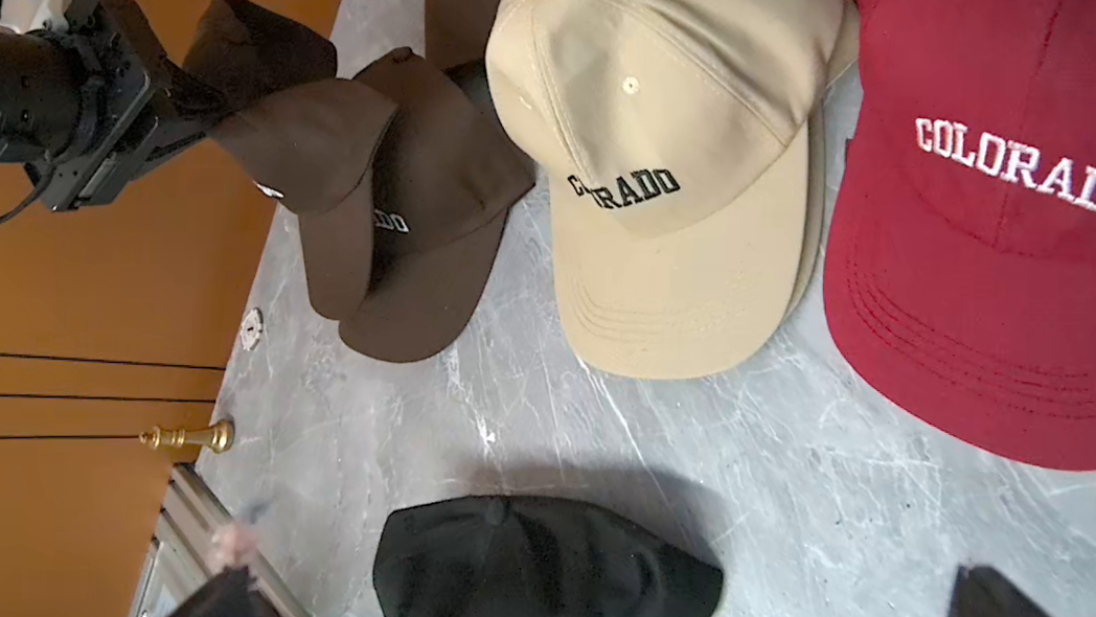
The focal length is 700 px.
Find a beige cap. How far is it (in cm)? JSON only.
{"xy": [668, 37], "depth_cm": 34.2}
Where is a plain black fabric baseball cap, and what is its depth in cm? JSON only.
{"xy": [543, 608], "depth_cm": 35.4}
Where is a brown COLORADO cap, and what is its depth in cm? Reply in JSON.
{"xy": [305, 137], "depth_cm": 42.3}
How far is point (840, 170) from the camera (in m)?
0.383
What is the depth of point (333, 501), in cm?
59.0
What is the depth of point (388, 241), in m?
0.509
